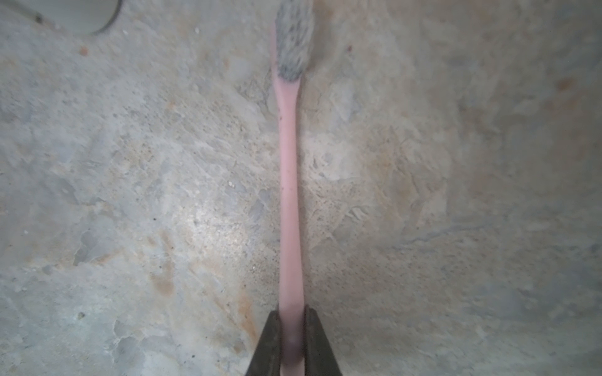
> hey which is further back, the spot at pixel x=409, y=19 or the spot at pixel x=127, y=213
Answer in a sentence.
The spot at pixel x=127, y=213 is the farther one.
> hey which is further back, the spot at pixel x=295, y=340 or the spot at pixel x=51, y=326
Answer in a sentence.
The spot at pixel x=51, y=326 is the farther one.
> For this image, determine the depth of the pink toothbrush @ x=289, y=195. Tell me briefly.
Around 84 millimeters.
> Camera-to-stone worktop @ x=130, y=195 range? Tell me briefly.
94 millimeters or so.
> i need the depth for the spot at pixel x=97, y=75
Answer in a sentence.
It's roughly 86 millimeters from the lens.
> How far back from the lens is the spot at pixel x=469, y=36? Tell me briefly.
Maybe 74 millimeters.
